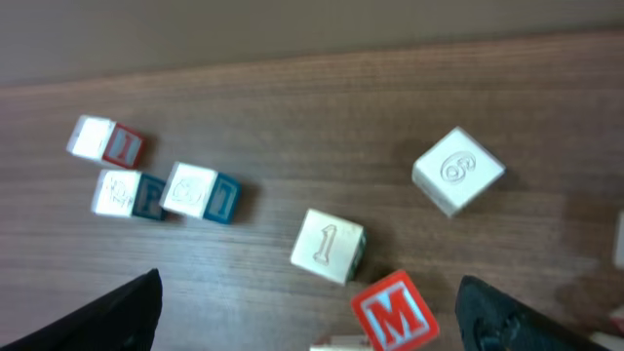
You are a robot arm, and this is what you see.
Distance from the fingertips to the cream cube at pixel (455, 171): 10.6 cm.
